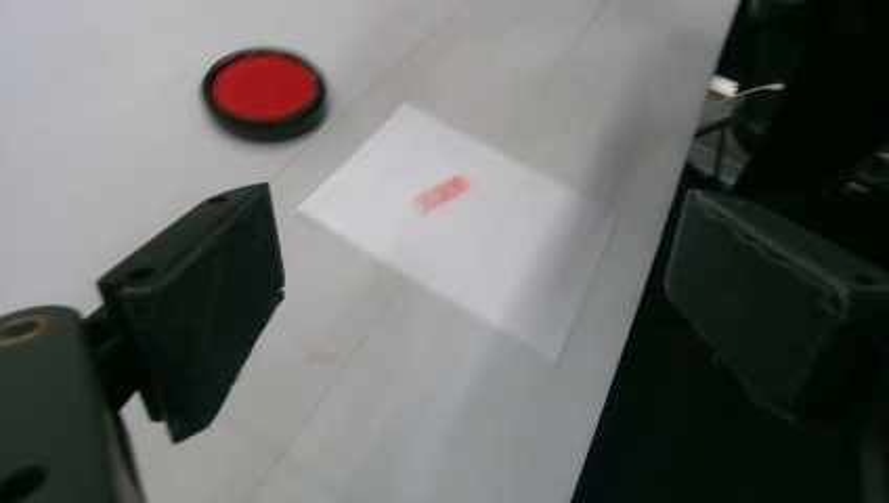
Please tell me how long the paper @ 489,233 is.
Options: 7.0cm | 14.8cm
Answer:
14.8cm
